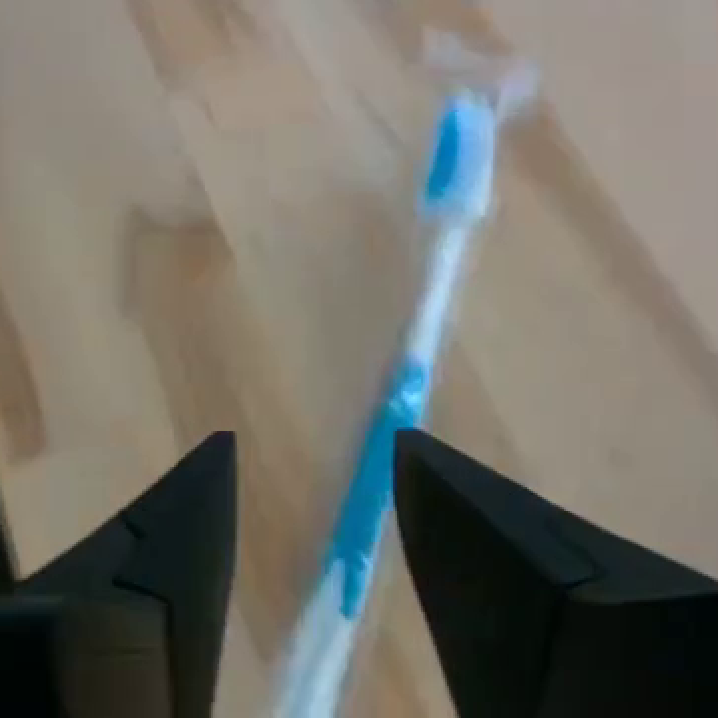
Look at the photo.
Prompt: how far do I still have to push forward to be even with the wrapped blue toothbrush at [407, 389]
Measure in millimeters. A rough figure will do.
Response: 45mm

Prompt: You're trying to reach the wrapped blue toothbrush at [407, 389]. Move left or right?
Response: right

